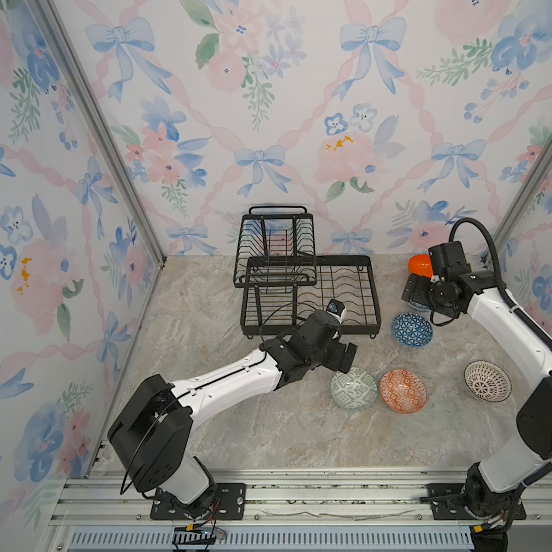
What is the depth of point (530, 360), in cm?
49.2
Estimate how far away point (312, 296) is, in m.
1.104
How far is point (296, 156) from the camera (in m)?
0.966
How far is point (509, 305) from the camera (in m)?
0.554
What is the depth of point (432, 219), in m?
1.138
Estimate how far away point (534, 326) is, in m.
0.514
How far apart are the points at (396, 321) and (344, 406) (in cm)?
29.4
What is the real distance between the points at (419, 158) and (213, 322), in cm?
77.7
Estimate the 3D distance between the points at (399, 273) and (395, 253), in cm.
8.5
